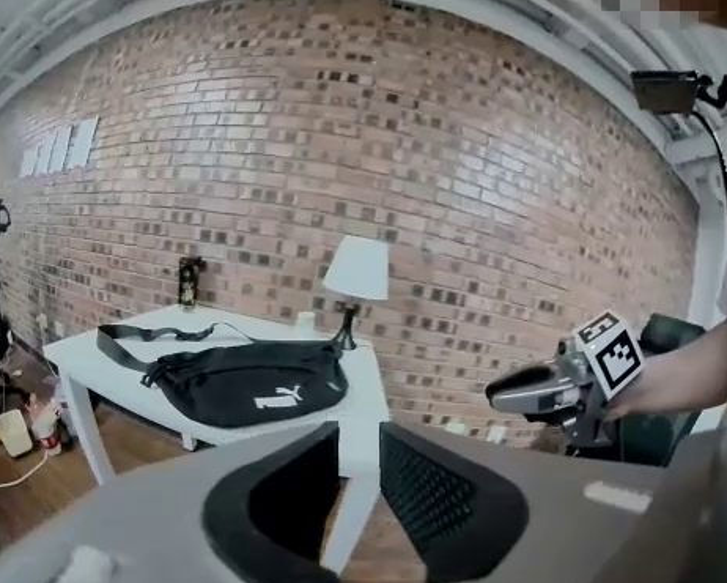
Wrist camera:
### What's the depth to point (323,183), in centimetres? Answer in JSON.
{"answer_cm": 82.7}

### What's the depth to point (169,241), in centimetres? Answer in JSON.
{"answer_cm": 81.1}

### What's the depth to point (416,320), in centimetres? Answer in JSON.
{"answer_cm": 90.8}

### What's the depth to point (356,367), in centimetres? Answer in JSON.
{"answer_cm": 64.2}

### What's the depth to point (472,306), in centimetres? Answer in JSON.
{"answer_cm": 91.5}

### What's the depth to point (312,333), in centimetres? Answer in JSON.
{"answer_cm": 77.0}

